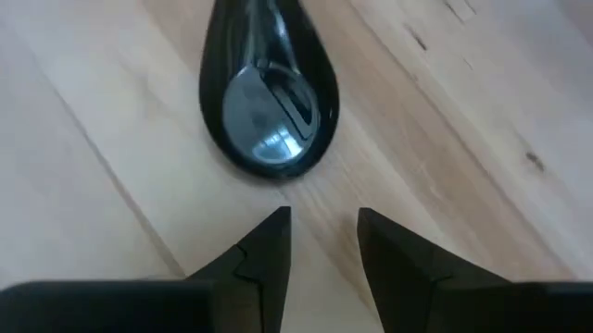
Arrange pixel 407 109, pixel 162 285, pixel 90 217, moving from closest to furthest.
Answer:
pixel 162 285
pixel 90 217
pixel 407 109

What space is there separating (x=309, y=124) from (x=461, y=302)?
0.073 m

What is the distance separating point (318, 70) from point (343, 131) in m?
0.028

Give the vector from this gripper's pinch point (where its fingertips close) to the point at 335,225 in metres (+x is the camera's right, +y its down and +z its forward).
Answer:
(0.005, 0.004, 0.008)

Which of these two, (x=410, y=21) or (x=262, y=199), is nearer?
(x=262, y=199)

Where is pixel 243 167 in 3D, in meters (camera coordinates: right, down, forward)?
(-0.019, 0.000, 0.109)

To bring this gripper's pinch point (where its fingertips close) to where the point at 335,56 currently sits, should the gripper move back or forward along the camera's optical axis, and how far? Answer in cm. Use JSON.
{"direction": "forward", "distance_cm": 2.1}

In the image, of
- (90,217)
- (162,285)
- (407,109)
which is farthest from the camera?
(407,109)

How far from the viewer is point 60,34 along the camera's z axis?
0.377ft

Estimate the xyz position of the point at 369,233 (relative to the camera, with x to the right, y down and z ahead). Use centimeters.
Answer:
(2.2, 2.0, 9.1)

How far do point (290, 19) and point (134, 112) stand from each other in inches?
2.67

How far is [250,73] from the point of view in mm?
103

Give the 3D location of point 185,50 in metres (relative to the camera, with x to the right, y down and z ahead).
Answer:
(-0.045, -0.048, 0.121)

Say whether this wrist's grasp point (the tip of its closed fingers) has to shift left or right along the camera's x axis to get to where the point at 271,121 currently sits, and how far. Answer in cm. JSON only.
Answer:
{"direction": "left", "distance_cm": 1.9}

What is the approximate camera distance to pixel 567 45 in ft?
0.488

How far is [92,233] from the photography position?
0.105m

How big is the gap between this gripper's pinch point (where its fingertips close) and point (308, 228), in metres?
0.010

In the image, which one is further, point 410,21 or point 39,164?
point 410,21

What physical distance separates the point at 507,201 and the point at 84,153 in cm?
17.1

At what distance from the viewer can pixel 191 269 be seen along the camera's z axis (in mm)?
107

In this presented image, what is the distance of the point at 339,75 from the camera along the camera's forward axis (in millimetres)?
128

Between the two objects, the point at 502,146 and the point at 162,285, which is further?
the point at 502,146

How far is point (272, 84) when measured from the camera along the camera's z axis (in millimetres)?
104

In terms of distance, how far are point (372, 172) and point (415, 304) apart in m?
0.064

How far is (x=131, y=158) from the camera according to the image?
111mm

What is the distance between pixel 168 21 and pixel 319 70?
67 millimetres

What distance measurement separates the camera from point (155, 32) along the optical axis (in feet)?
0.395
